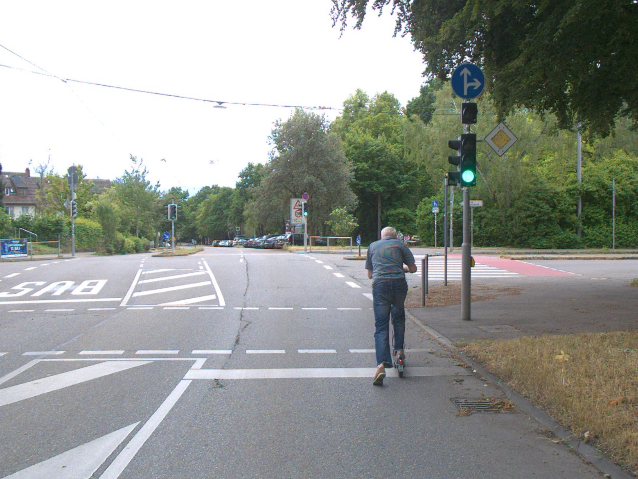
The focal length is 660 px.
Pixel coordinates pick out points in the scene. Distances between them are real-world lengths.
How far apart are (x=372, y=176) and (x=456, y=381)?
54.2 metres

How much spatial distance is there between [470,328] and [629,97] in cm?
1077

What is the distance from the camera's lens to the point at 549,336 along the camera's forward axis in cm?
821

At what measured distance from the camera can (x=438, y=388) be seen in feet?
22.0

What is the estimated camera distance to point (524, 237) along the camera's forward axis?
41513 mm

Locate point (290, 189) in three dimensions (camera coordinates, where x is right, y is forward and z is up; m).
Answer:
(-2.28, 53.04, 3.83)

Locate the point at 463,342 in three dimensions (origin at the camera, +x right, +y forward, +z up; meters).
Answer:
(1.99, 9.01, -1.34)

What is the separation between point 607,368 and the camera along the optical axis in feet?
20.1

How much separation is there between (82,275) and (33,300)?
22.6 ft

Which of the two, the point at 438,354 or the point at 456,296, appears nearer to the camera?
the point at 438,354

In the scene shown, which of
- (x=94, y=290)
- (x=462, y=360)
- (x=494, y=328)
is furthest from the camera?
(x=94, y=290)

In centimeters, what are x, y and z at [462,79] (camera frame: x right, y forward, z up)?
(246, 1128, 262)

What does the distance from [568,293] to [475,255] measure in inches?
699

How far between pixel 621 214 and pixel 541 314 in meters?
34.4

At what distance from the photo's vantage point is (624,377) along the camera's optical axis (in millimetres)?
5765

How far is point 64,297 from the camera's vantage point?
15.7 meters

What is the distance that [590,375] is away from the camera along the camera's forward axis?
593 cm

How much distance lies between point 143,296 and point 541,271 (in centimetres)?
1527

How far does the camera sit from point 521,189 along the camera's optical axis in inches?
1630

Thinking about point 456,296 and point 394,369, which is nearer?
point 394,369

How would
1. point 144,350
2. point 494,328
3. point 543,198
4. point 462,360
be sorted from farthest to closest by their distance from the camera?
point 543,198 > point 494,328 > point 144,350 > point 462,360

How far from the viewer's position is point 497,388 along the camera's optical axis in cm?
666

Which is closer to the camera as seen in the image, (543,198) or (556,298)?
(556,298)
